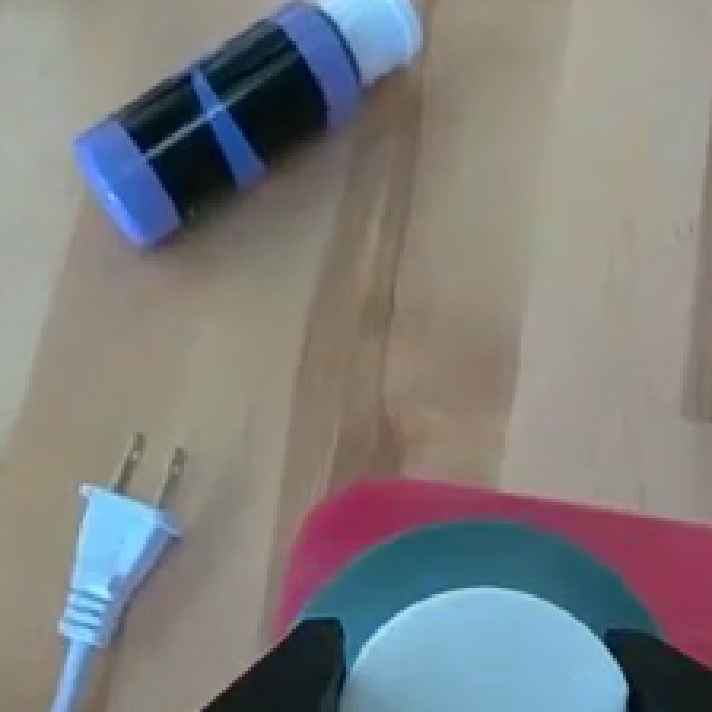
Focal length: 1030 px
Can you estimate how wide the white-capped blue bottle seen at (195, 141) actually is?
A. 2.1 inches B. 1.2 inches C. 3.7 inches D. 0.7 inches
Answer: B
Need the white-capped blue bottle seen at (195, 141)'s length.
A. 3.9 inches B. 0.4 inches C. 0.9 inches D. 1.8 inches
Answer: A
